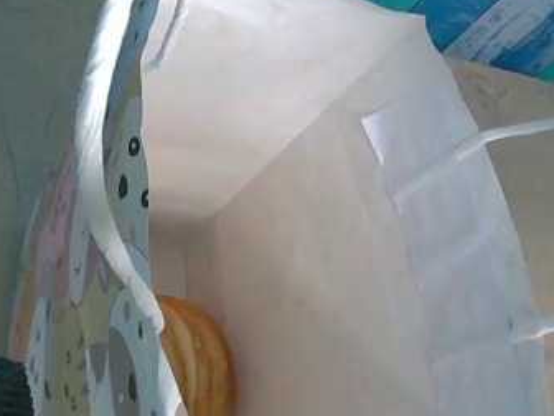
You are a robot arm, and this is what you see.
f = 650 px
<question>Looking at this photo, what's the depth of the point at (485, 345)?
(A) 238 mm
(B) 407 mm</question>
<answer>A</answer>
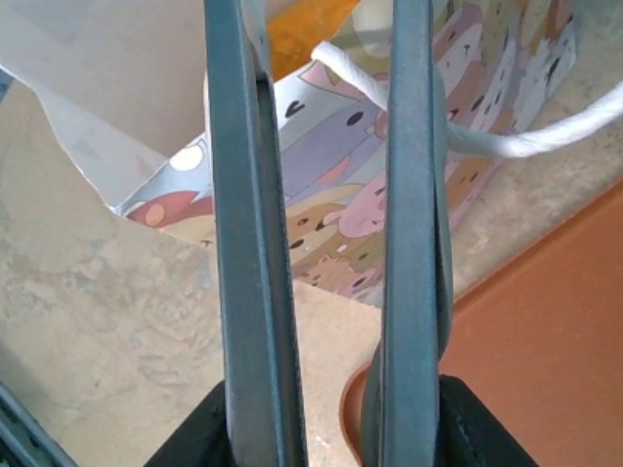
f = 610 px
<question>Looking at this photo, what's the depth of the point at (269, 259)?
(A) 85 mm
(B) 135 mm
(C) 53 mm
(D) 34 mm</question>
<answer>A</answer>
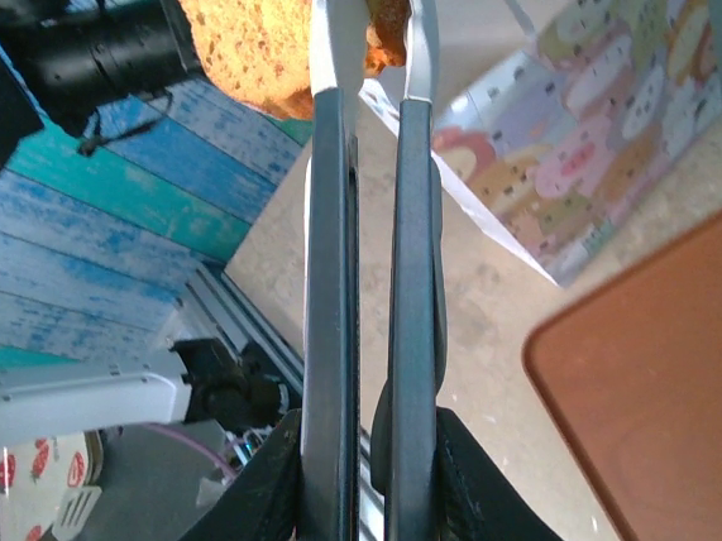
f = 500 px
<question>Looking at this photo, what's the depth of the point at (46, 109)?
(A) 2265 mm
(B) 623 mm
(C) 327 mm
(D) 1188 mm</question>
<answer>C</answer>
